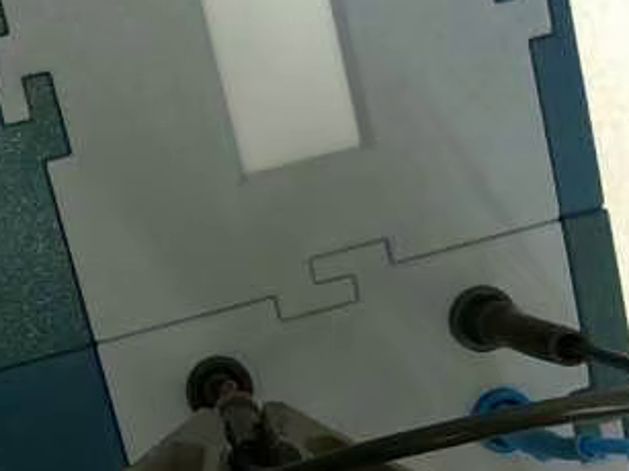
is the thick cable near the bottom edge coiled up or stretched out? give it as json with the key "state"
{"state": "stretched out"}
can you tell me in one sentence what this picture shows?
a close-up of a pale panel with a bright white rectangle, a jigsaw-like seam, dark round fittings, a blue piece and some black cable, with what looks like a gripper at the bottom edge.
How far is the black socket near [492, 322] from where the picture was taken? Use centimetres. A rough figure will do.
18 centimetres
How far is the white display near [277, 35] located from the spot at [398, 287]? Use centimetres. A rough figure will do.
6 centimetres
